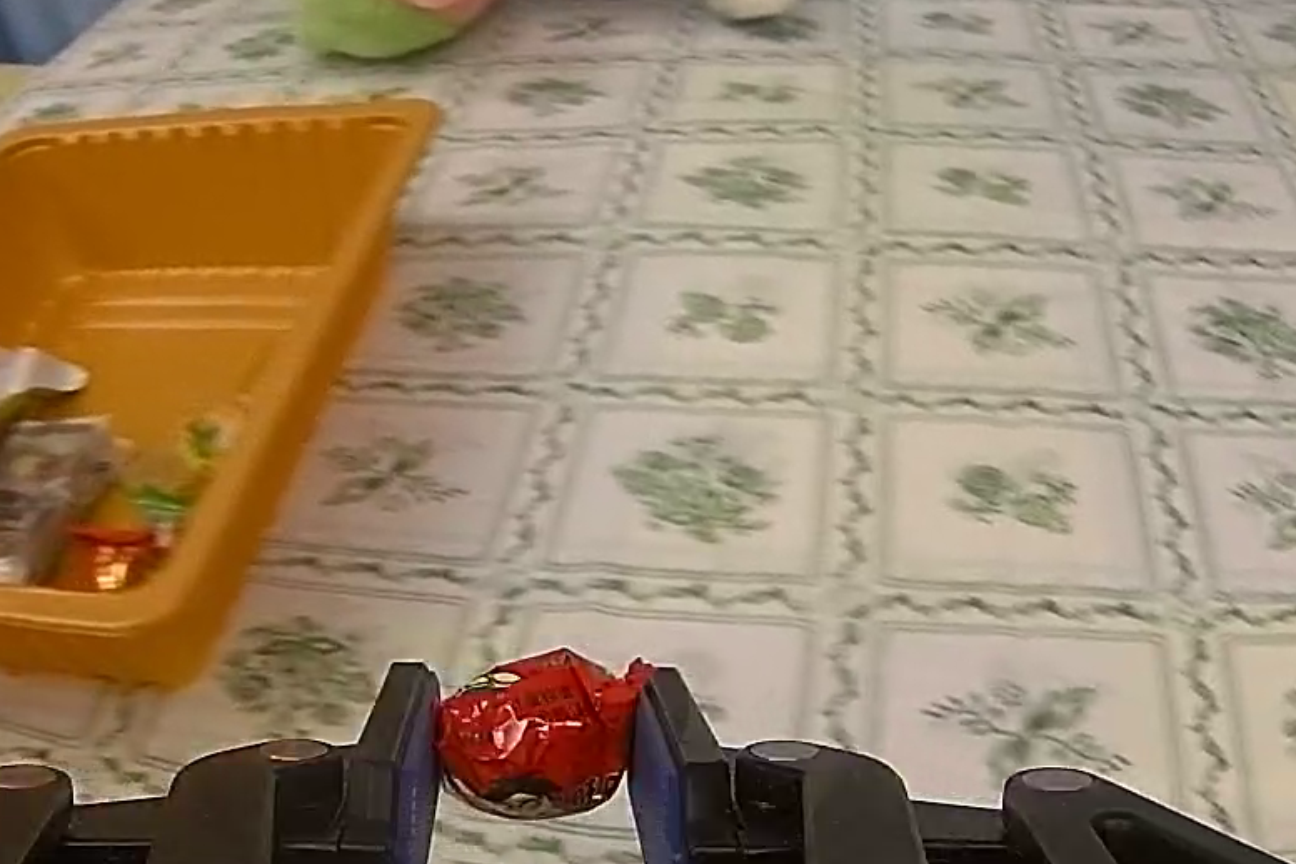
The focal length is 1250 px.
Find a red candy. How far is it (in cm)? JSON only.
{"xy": [531, 739], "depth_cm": 13.1}
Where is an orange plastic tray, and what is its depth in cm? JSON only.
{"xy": [205, 264], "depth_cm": 52.7}
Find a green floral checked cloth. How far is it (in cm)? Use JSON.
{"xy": [1013, 354], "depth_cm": 41.2}
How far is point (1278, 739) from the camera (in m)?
0.280
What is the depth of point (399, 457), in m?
0.423
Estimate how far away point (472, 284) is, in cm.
49.2
